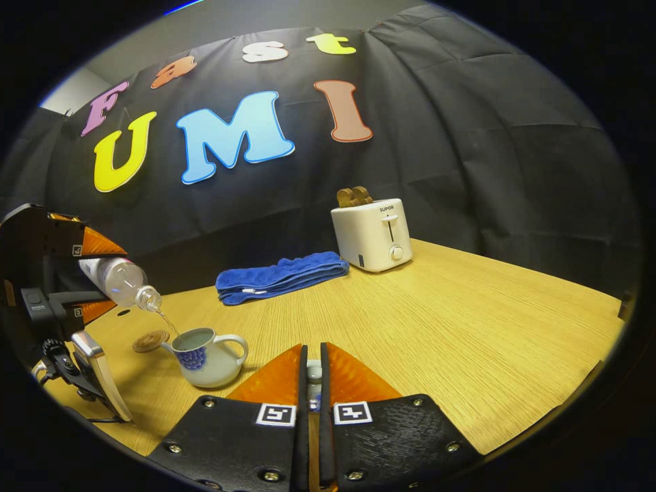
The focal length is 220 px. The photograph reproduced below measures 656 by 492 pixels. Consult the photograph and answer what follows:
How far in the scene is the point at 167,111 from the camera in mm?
491

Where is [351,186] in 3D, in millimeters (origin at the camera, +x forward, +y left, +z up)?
(697, -80, 222)

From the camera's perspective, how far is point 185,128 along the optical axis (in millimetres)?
528

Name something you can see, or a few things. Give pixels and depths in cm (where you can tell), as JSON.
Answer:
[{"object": "table", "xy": [453, 327], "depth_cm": 21.4}, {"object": "white toaster", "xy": [373, 234], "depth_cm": 46.1}, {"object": "small white teapot lid", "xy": [313, 373]}, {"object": "folded blue towel", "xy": [277, 275], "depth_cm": 53.8}]

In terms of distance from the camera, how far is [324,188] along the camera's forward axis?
2.218 ft

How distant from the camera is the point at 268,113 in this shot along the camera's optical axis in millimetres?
593

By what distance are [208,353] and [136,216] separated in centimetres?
68.6

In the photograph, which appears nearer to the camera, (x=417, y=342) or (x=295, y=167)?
(x=417, y=342)

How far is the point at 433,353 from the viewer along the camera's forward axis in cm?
18.1

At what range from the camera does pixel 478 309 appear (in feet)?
0.761

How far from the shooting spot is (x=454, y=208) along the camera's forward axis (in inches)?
25.30

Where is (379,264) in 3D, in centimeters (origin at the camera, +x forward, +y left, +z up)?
(47.3, -11.5, -4.5)

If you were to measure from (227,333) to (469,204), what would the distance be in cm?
77.3

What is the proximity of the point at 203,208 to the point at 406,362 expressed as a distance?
68.0cm

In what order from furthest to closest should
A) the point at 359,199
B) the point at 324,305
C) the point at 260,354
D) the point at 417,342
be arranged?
the point at 359,199
the point at 324,305
the point at 260,354
the point at 417,342

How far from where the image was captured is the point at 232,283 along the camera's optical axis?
51.6 cm

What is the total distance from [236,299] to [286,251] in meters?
0.265

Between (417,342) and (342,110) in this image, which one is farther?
(342,110)
